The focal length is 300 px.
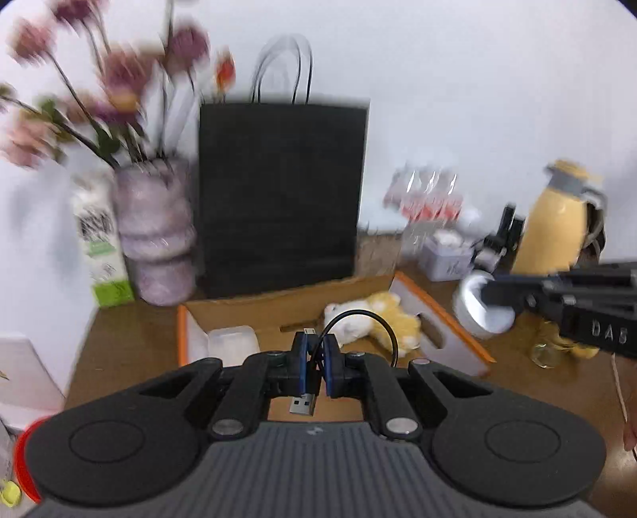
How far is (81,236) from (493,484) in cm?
53.3

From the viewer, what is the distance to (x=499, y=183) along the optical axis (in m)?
0.689

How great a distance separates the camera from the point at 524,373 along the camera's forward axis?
0.353m

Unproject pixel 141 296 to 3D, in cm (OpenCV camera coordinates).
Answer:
(-31.5, 5.4, 46.8)

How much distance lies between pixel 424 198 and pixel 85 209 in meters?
0.642

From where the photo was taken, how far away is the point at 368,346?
406 mm

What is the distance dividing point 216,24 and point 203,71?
0.094m

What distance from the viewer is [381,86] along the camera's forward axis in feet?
1.605

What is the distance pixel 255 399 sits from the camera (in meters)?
0.068

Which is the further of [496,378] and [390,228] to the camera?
[390,228]

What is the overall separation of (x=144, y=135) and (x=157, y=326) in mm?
284

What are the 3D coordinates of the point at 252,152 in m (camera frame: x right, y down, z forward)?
(-0.091, -0.163, 0.397)

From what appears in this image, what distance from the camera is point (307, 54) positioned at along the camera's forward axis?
1.403 ft

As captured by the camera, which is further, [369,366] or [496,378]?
[496,378]

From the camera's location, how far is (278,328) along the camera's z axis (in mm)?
429

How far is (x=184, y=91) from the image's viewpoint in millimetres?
397

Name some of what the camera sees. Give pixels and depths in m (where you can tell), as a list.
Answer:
- yellow-and-white plush toy (402, 326): 0.383 m
- short black USB cable (359, 312)
- cardboard box (287, 303): 0.417 m
- round metal tin (484, 307)
- silver USB-A plug (303, 405)
- translucent plastic case (231, 343): 0.345 m

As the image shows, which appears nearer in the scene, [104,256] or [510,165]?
[104,256]
